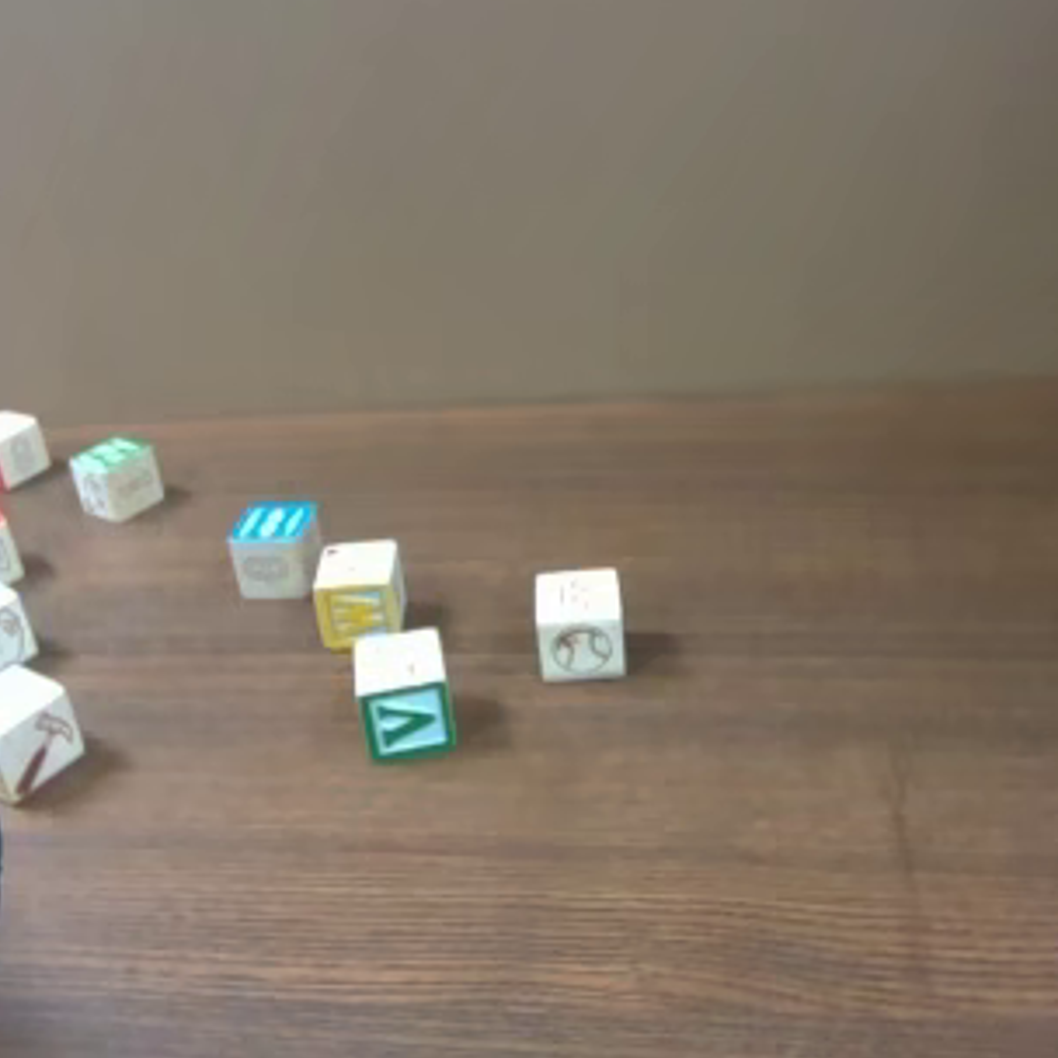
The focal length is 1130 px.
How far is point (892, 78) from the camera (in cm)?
54.4
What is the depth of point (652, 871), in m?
0.324
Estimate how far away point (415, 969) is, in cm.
30.2
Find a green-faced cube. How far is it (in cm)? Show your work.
Position in the image: (401, 694)
Edges: (392, 636), (414, 755)
Apparent size = √((414 - 392)² + (755 - 636)²) = 121 px
Real size ≈ 4.0 cm
Distance = focal length · real size / apparent size = 1130 · 4.0 / 121 = 37.4 cm
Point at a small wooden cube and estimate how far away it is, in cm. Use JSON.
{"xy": [15, 732], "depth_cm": 36.8}
